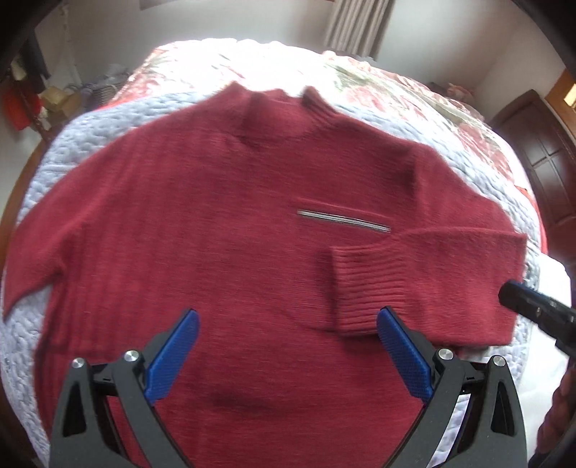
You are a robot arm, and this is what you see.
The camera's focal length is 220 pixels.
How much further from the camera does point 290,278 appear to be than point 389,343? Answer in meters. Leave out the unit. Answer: 0.091
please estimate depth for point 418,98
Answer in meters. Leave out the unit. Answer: 0.704
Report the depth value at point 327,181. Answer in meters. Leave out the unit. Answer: 0.200
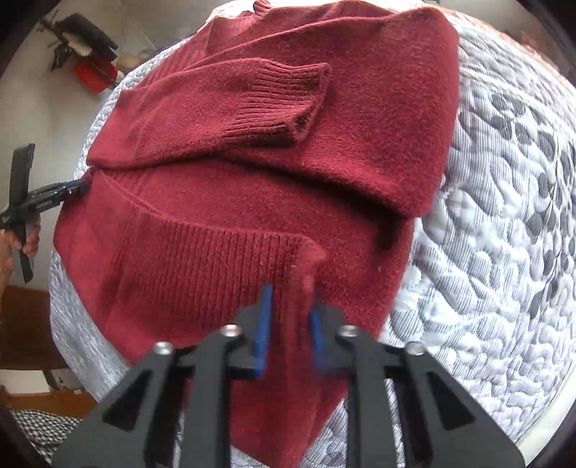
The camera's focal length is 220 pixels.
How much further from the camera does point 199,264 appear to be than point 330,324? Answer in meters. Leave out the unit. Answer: 0.050
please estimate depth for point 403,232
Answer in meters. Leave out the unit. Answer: 0.109
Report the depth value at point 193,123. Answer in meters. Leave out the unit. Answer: 0.176
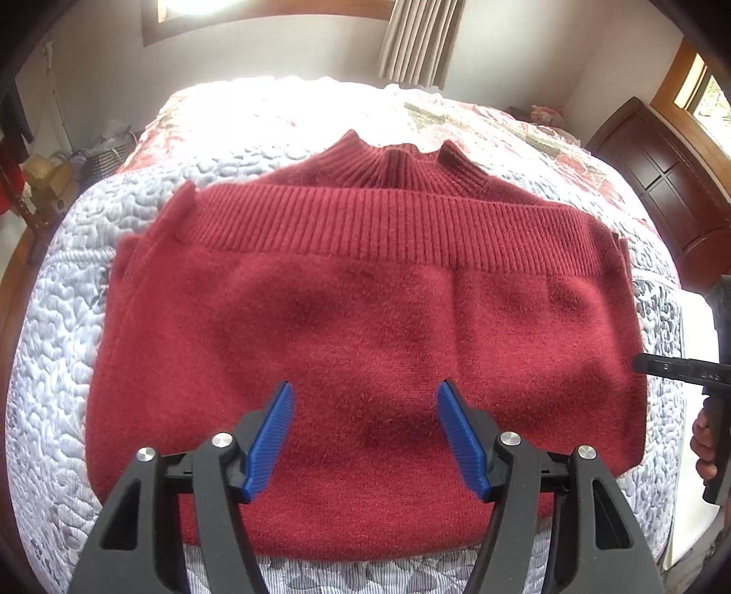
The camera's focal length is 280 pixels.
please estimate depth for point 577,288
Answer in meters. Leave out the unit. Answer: 0.195
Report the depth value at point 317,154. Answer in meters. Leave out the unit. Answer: 0.224
